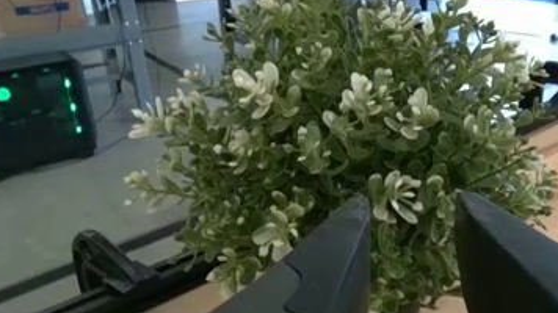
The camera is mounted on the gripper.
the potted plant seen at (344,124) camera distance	18.3 cm
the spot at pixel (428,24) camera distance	20.3 cm
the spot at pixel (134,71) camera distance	291.6 cm
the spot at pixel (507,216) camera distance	8.7 cm
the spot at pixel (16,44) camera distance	249.6 cm
